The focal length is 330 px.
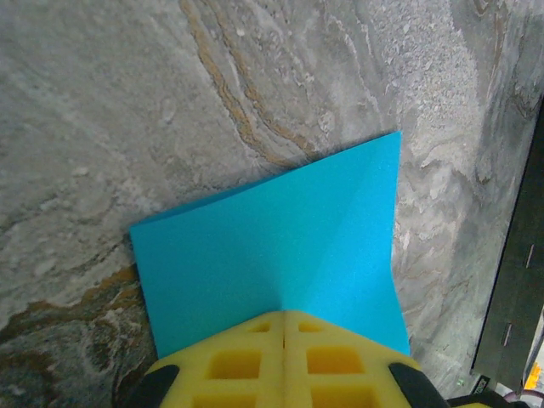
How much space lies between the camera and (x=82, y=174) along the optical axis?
2.02 inches

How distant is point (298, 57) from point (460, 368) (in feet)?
1.093

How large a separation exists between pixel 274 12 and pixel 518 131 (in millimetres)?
261

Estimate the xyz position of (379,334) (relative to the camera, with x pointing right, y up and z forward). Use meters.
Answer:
(0.045, -0.056, 0.143)

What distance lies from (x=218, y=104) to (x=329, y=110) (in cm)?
3.6

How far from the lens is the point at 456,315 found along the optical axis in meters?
0.245

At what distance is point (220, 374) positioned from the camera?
71 mm

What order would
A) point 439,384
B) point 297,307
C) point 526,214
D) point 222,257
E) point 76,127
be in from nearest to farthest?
point 76,127 < point 222,257 < point 297,307 < point 439,384 < point 526,214

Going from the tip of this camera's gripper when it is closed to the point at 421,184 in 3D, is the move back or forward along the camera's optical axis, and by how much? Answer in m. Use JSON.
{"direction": "forward", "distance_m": 0.051}

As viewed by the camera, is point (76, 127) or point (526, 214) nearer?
point (76, 127)

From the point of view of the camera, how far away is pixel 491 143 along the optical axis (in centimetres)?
20.9

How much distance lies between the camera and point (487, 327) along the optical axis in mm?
330

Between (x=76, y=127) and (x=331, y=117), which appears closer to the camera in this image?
(x=76, y=127)

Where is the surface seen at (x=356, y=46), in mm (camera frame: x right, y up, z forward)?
(22, 44, 92)

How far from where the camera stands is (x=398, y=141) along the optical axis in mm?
117

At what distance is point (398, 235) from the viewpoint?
13.9cm

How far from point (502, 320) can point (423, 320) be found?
19.1 cm

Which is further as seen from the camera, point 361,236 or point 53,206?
point 361,236

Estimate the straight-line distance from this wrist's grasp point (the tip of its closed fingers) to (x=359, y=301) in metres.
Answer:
0.043

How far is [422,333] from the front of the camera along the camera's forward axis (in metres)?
0.195

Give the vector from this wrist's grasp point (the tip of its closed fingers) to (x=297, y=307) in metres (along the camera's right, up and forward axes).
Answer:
(0.005, 0.006, 0.003)

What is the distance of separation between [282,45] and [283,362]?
0.218 feet

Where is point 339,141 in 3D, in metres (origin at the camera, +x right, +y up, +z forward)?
(0.018, 0.018, 0.096)

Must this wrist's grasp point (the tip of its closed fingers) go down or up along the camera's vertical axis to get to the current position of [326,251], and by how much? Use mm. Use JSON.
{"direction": "up", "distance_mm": 21}

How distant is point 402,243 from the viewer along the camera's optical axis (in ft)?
0.474

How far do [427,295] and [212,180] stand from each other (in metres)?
0.162

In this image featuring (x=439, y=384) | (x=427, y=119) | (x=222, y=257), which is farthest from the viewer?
(x=439, y=384)
